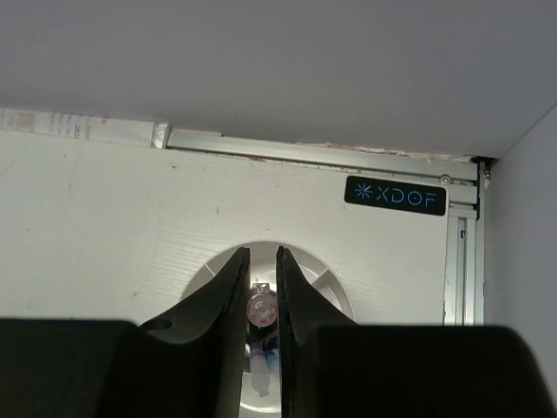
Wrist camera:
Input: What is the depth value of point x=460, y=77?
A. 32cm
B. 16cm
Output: A
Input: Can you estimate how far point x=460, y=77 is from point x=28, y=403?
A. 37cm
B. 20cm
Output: A
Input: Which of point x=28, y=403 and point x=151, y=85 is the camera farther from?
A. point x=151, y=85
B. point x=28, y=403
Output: A
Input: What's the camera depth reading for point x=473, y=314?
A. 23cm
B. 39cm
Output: B
